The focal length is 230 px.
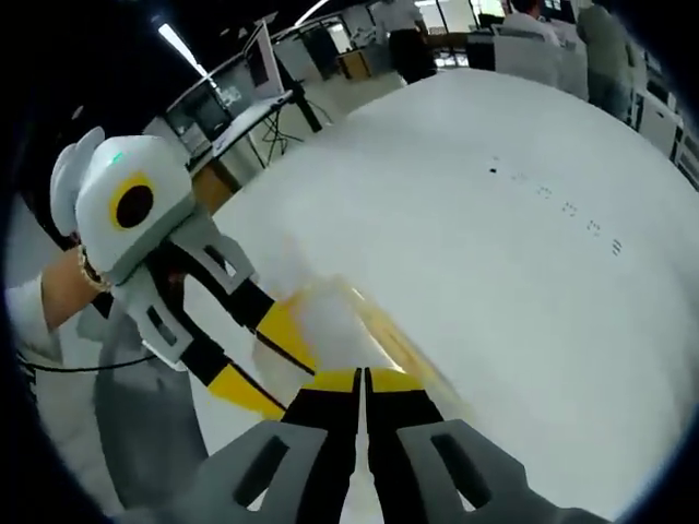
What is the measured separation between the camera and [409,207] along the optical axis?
0.987ft

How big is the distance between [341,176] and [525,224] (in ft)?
1.04

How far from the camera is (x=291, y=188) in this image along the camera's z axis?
0.45 meters

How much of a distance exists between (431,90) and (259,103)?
572 millimetres

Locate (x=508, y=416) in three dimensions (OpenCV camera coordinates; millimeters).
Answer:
(129, 130, 137)

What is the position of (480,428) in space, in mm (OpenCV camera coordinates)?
(104, 140, 142)

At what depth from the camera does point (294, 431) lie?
5.2 centimetres

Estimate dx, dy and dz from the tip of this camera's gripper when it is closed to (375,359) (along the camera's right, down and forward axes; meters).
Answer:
(0.005, 0.036, 0.086)

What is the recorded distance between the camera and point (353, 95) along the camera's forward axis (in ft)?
11.38

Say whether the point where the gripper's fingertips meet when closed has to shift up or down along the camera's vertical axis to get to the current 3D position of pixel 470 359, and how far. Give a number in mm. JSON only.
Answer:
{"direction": "down", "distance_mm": 29}

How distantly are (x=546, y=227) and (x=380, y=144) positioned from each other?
343 millimetres

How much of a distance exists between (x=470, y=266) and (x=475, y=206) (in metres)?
0.09

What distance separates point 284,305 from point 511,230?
0.30m

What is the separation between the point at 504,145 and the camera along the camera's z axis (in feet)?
0.99

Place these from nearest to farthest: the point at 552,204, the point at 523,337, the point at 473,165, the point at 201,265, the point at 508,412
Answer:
the point at 201,265 → the point at 508,412 → the point at 523,337 → the point at 552,204 → the point at 473,165

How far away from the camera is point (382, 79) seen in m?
3.62

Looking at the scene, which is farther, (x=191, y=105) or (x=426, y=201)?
(x=191, y=105)

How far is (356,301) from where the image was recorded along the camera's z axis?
25.6cm

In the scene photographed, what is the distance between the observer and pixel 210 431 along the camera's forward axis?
0.22 m

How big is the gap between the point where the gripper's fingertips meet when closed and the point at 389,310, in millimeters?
111

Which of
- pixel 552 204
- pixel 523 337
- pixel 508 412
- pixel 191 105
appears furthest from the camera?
pixel 191 105

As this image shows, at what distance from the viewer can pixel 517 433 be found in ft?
0.41

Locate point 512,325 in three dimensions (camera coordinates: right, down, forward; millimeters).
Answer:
(145, 56, 178)

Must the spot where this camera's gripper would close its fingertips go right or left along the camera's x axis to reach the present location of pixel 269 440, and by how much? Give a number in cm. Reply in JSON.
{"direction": "left", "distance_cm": 3.7}

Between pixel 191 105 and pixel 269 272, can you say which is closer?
pixel 269 272

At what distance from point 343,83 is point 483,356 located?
19.368 ft

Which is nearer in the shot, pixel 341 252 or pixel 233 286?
pixel 233 286
